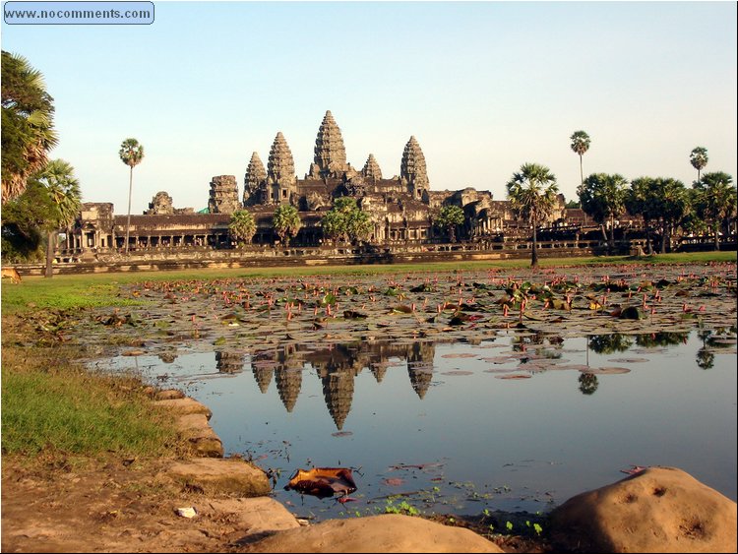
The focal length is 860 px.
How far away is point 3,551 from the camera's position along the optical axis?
19.0ft

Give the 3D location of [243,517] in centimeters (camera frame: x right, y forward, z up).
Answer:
(-103, 705, -198)

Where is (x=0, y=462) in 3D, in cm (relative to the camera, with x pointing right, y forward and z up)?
(-311, 724, -157)

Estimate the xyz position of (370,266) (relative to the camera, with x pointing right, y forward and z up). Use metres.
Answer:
(0.12, 69.00, 0.87)

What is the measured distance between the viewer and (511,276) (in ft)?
153

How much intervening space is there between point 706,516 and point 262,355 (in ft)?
36.5

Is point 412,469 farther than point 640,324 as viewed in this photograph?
No

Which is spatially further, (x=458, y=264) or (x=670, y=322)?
(x=458, y=264)

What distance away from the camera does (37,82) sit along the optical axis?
3284cm

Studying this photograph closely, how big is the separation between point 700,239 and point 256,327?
6787 cm

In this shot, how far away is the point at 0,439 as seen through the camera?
26.0 feet

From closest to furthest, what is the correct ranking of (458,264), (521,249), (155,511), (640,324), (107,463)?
(155,511)
(107,463)
(640,324)
(458,264)
(521,249)

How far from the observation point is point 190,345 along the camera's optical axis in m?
17.8

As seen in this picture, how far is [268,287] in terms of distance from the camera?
4009 centimetres

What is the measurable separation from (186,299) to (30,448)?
24.8 metres

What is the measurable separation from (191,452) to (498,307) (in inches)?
619

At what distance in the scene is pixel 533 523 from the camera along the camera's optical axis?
265 inches

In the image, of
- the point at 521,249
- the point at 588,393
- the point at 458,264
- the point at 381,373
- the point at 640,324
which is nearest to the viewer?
the point at 588,393

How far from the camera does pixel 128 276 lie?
62031mm

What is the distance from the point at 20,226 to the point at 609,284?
24812 millimetres

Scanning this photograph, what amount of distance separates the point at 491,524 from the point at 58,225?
40239mm

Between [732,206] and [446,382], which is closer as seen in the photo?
[446,382]

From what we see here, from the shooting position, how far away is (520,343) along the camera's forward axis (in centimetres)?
1625
